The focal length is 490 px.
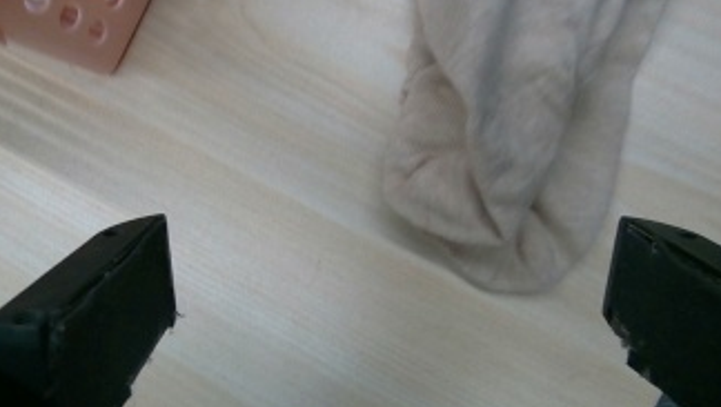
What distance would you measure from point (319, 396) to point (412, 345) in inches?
1.67

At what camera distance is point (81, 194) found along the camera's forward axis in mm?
199

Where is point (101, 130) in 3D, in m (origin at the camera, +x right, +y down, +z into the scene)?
(-0.108, -0.031, 0.198)

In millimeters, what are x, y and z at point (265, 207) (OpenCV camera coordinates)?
(-38, 2, 192)

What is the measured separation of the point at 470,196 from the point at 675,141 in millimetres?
75

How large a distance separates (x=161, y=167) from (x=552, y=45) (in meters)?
0.160

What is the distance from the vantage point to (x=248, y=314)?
0.632 ft

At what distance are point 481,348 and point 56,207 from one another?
0.183m

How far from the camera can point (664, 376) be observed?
7.9cm

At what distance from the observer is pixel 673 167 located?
0.585 feet

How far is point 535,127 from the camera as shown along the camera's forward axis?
18.3 cm

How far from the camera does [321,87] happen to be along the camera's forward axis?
0.623 feet

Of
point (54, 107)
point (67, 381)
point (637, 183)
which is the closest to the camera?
point (67, 381)

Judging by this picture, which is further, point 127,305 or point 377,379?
point 377,379

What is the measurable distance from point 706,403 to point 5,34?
0.185 meters

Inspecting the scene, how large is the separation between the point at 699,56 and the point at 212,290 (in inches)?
8.00

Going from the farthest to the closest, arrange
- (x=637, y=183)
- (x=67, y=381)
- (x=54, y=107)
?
1. (x=54, y=107)
2. (x=637, y=183)
3. (x=67, y=381)

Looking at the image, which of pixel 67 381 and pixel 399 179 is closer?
pixel 67 381

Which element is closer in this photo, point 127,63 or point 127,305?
point 127,305

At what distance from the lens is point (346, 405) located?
18.9 cm

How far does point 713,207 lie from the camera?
177mm

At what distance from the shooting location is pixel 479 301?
0.185 metres

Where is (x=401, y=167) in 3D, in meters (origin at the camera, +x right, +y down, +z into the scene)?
(0.016, -0.014, 0.187)
